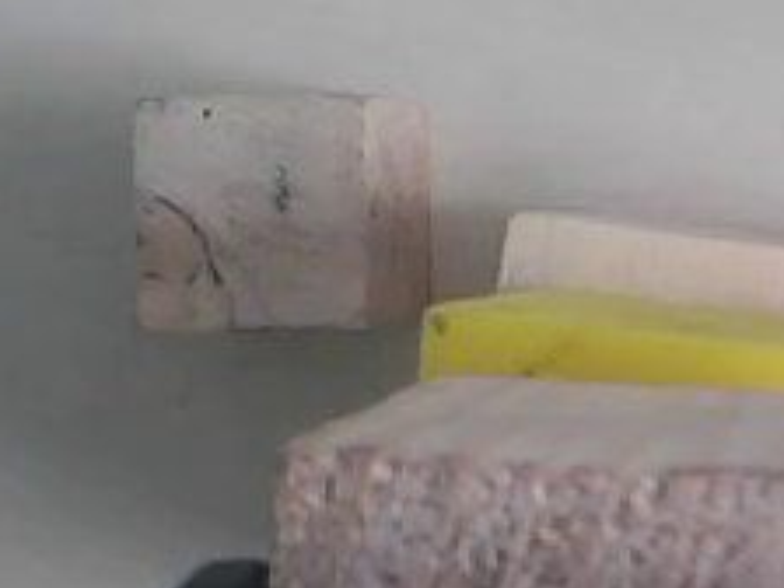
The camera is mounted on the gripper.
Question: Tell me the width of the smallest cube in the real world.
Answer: I'd say 5 centimetres.

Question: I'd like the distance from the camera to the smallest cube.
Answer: Its depth is about 28 centimetres.

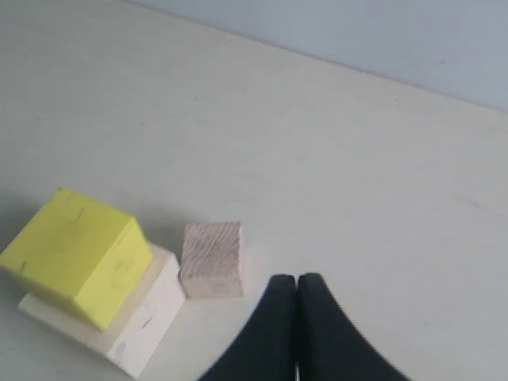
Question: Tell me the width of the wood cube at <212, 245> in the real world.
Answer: I'd say 5 centimetres.

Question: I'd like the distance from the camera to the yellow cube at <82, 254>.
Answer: Its depth is about 29 centimetres.

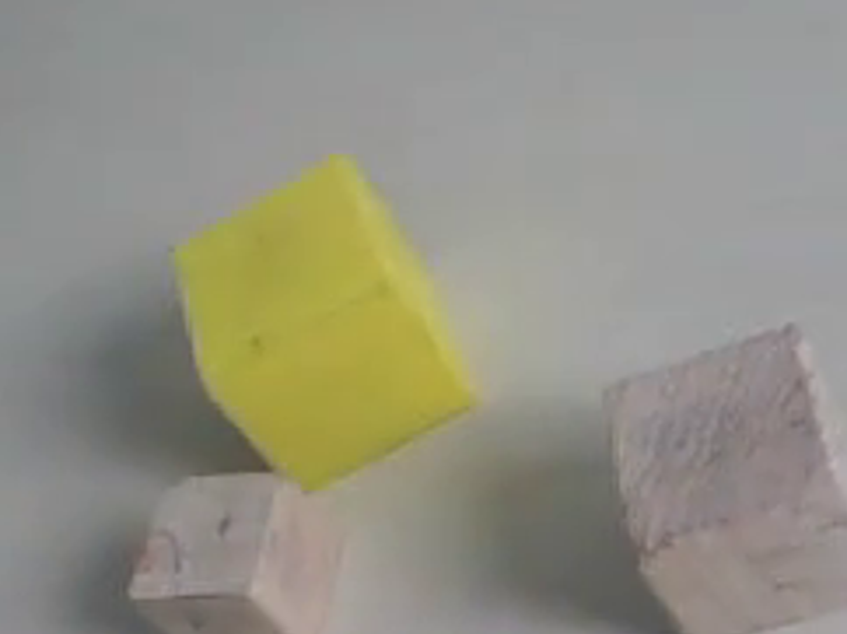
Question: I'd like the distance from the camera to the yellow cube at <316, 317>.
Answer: Its depth is about 47 centimetres.

